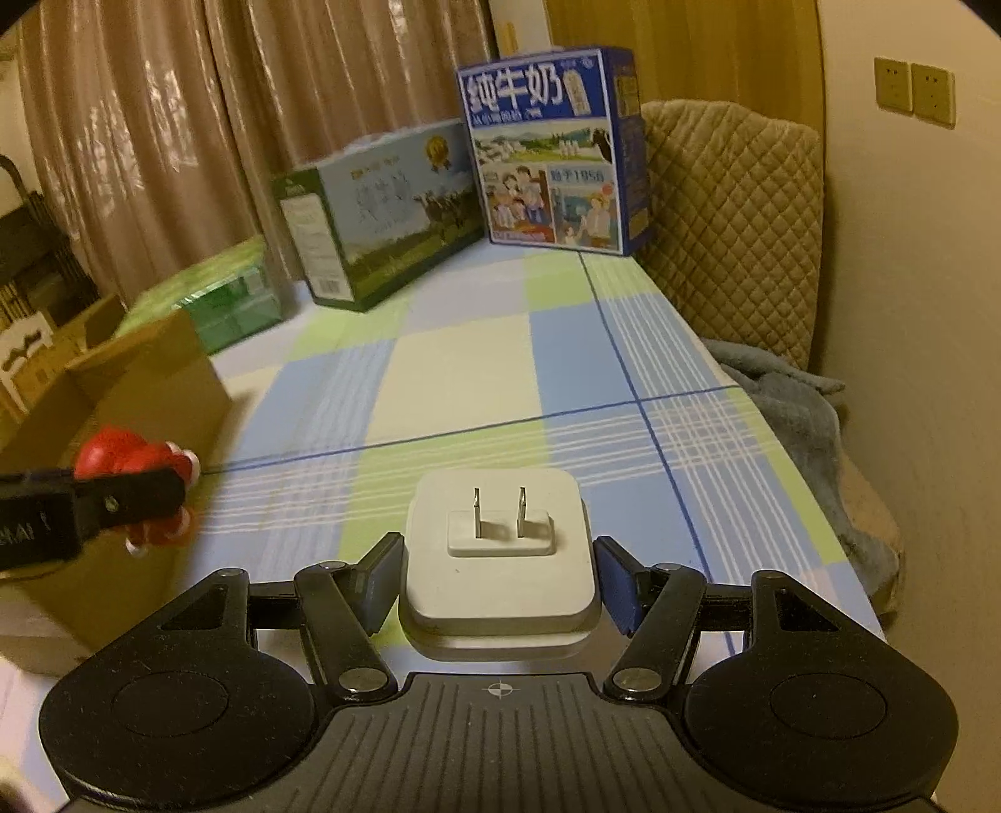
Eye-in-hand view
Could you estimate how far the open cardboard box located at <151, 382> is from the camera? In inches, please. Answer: around 12.5in
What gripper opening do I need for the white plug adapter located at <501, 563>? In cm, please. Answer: around 4.9cm
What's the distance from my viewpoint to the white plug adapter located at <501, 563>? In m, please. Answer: around 0.117m
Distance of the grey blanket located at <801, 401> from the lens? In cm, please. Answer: around 62.1cm
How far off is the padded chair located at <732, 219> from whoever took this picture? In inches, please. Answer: around 24.8in
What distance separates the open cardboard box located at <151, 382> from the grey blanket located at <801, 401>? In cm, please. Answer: around 82.7cm
